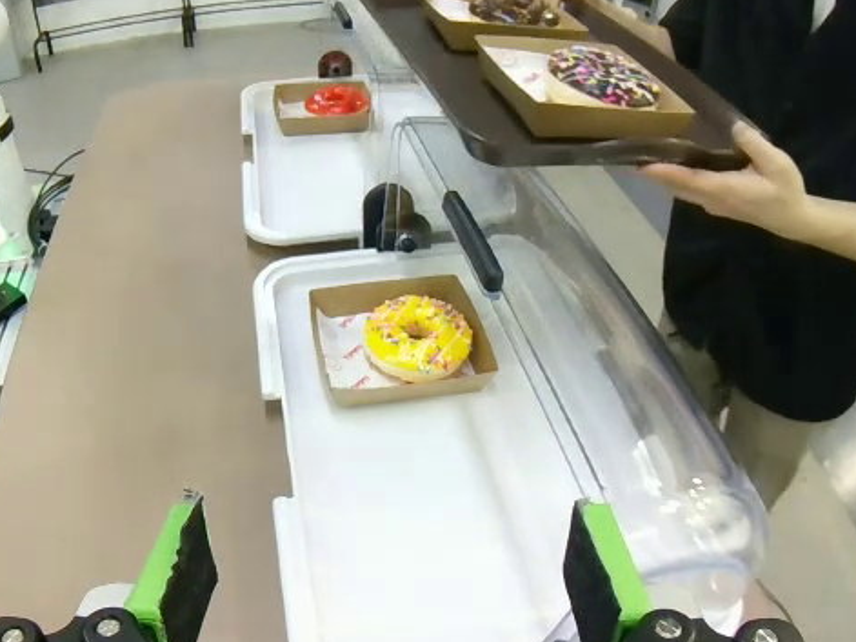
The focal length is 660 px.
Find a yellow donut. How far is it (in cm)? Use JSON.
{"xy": [417, 335], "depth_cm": 56.9}
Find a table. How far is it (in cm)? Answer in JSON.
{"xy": [48, 390], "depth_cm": 56.5}
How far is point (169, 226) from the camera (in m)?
0.755
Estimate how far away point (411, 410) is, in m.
0.535
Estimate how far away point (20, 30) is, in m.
3.700
